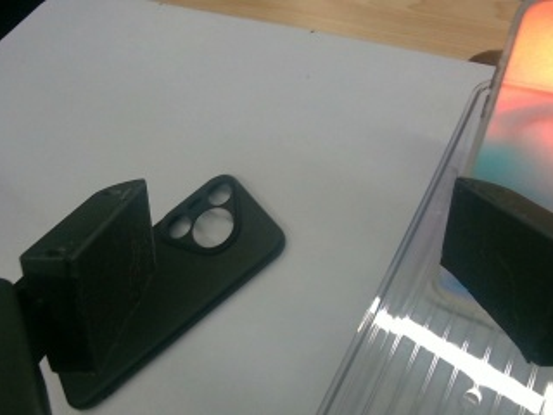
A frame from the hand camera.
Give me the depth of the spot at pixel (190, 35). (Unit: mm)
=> around 381 millimeters
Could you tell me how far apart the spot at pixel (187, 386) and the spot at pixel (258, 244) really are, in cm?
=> around 9.2 centimeters
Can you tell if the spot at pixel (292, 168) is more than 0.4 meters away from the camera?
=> nope
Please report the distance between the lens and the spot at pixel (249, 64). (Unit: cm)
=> around 33.6 centimeters
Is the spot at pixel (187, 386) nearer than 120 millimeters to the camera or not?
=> nope
